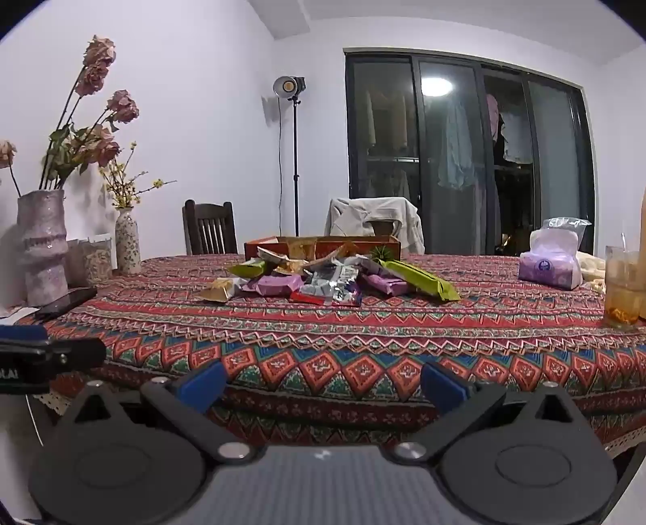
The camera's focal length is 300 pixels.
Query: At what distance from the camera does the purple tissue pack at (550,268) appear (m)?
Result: 0.477 meters
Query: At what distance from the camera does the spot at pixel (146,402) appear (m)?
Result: 0.070 meters
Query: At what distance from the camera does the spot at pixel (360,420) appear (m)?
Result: 0.217 meters
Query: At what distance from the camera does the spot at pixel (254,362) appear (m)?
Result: 0.246 meters
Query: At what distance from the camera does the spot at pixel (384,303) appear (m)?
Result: 0.413 meters
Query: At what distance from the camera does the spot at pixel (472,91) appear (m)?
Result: 1.905 meters
